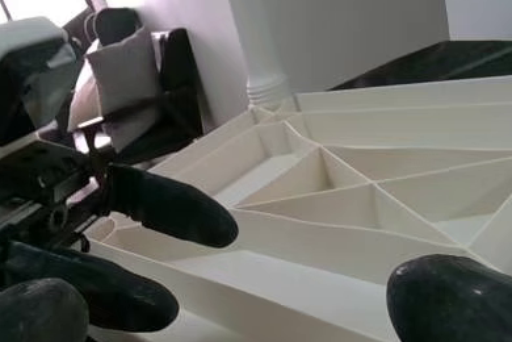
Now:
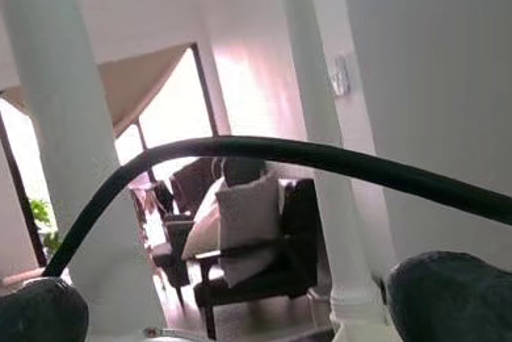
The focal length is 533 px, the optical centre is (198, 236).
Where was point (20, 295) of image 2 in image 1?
on the gripper
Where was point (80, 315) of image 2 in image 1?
on the gripper
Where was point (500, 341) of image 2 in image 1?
on the gripper
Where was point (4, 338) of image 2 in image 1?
on the gripper
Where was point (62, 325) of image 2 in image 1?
on the gripper
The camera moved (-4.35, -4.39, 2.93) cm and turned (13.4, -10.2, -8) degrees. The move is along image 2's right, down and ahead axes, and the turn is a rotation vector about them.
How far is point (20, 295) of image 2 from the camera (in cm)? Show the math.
Same point in image 1: it moves with the camera, so can't triangulate
Depth ≈ 8.3 cm
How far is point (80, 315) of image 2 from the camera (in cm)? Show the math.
Same point in image 1: it moves with the camera, so can't triangulate
Depth ≈ 9.9 cm
